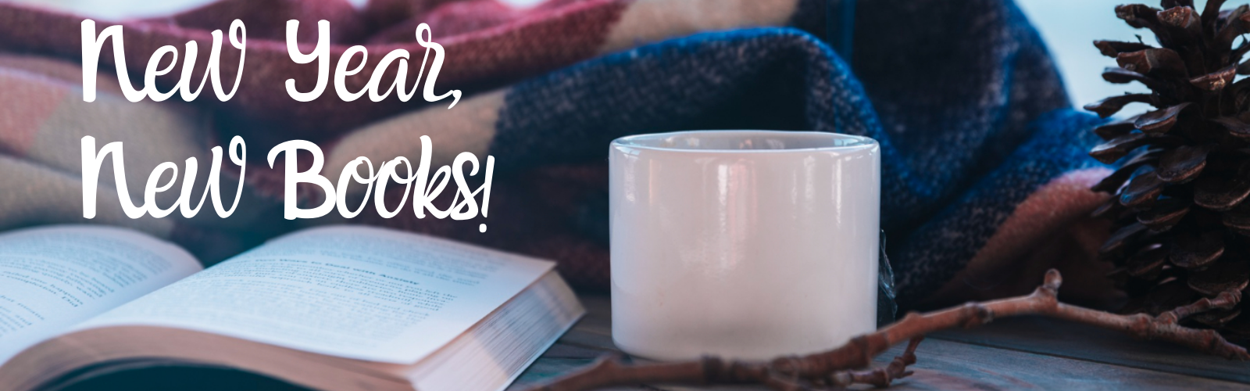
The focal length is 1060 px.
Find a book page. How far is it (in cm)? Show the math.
Pixel: (341, 295)
Edges: (85, 324), (550, 268)
Span in pixels = √((550 − 85)² + (324 − 268)²) = 468 px
Physical span ≈ 15.1 cm
Depth = focal length × physical span ÷ span in pixels = 1060 × 15.1 ÷ 468 = 34.2 cm
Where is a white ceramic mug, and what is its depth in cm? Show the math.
Pixel: (741, 243)
Edges: (612, 258), (876, 226)
Span in pixels = √((876 − 612)² + (258 − 226)²) = 266 px
Physical span ≈ 7.9 cm
Depth = focal length × physical span ÷ span in pixels = 1060 × 7.9 ÷ 266 = 31.5 cm
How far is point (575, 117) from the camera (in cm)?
42.1
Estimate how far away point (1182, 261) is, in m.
0.323
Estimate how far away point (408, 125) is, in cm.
45.9
